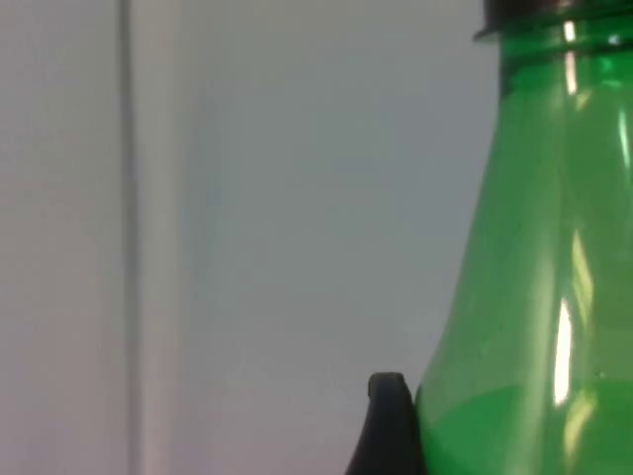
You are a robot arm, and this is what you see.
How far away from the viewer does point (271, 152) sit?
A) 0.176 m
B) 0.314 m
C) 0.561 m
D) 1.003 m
B)
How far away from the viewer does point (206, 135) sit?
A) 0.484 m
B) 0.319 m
B)
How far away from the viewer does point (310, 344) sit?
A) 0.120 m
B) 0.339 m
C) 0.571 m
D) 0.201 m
B)
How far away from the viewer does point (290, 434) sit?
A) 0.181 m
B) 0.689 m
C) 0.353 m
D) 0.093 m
C)
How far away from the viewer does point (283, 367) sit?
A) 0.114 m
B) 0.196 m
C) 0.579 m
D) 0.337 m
D)
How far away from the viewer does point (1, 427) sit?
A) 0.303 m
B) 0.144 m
A)
